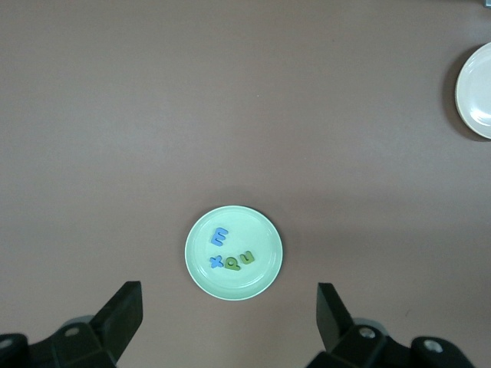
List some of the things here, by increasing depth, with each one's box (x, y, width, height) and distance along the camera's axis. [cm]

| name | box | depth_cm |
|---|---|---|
| blue letter | [211, 228, 18, 18] | 62.2 |
| green letter | [240, 251, 15, 13] | 62.4 |
| green letter | [225, 257, 16, 14] | 62.4 |
| mint green plate | [185, 205, 97, 96] | 62.7 |

